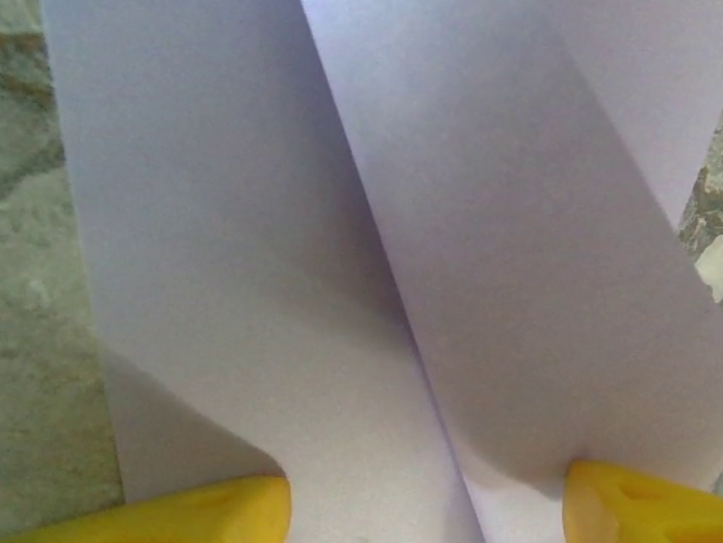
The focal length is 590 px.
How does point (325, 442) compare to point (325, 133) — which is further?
point (325, 442)

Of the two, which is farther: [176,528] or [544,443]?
[544,443]

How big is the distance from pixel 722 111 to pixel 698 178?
0.013m

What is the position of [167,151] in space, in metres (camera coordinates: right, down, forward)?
(-0.020, -0.012, 0.062)

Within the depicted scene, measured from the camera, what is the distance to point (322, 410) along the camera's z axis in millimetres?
88

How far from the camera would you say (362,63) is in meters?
0.066

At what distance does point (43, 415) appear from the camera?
0.226 ft

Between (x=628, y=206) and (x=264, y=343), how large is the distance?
56 mm

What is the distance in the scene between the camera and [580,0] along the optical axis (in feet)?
0.252

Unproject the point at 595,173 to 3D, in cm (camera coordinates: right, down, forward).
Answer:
(3.4, -1.4, 8.3)

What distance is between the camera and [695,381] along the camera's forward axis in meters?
0.090

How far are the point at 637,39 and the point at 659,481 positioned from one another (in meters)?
0.064

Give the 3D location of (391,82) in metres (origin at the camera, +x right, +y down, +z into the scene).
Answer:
(0.004, -0.022, 0.068)

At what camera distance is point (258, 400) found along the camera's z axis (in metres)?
0.081

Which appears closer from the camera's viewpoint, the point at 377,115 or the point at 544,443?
the point at 377,115

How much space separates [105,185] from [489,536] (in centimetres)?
9.6

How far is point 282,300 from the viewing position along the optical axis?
0.077m

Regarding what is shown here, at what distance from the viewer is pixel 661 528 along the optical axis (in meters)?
0.064

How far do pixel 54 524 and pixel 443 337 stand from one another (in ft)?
0.188

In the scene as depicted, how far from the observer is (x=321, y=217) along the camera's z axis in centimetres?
7.4

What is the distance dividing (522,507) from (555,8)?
0.269 ft
